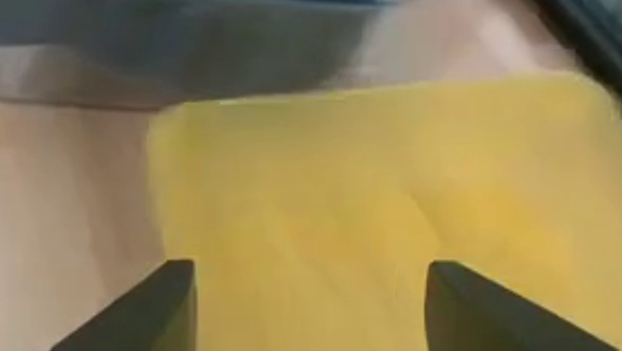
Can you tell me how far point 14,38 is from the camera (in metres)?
0.28

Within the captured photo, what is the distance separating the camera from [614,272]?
1.087 feet

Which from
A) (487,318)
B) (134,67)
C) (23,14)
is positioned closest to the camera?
(487,318)

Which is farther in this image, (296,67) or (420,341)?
(296,67)

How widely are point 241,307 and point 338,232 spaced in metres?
0.06

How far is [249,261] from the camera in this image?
30.4cm

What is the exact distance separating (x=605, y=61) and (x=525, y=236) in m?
0.12

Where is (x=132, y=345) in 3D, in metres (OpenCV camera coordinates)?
(-0.019, 0.018, 0.074)

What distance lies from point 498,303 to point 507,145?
244 mm

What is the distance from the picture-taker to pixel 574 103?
0.31 metres

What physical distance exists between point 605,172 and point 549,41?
12.2 centimetres

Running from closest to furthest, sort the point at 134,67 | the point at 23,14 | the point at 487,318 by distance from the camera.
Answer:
1. the point at 487,318
2. the point at 23,14
3. the point at 134,67

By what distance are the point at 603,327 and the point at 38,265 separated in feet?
0.79

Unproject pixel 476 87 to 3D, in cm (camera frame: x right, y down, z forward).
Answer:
(6.6, -3.5, 29.6)

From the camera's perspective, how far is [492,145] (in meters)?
0.33

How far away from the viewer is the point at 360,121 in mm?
299

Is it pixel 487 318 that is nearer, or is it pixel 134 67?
pixel 487 318

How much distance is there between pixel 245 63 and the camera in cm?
32.8

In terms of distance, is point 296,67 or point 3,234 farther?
point 296,67

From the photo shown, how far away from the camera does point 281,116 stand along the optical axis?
0.932 feet

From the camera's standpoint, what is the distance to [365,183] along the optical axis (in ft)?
1.08

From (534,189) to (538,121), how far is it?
1.58 inches

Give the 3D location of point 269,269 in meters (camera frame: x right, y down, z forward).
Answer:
(-0.018, 0.040, 0.304)
